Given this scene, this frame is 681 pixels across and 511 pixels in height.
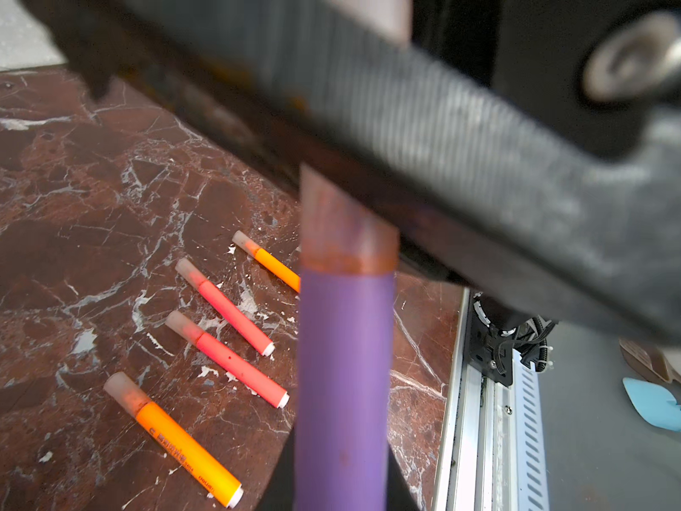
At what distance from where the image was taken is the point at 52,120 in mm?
364

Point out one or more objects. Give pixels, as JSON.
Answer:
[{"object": "purple pen", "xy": [344, 362]}, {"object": "translucent pen cap", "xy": [346, 230]}]

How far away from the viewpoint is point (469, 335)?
1.338ft

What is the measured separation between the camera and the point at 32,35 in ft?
1.368

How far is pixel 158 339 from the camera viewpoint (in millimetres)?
265

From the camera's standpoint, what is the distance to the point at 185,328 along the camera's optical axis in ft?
0.879

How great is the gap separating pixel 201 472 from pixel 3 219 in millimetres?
296

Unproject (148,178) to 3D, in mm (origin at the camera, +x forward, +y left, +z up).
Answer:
(368, 249, 93)

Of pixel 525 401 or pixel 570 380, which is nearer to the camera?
pixel 525 401

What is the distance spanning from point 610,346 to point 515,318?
0.946ft

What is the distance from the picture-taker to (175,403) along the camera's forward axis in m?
0.241

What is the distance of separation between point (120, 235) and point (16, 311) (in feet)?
0.333

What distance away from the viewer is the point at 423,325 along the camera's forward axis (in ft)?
1.301

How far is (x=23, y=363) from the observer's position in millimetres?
220

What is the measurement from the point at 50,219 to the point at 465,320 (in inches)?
20.63

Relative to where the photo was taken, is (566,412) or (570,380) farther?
(570,380)

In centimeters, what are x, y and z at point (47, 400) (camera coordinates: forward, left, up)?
(21.3, 22.0, -10.2)
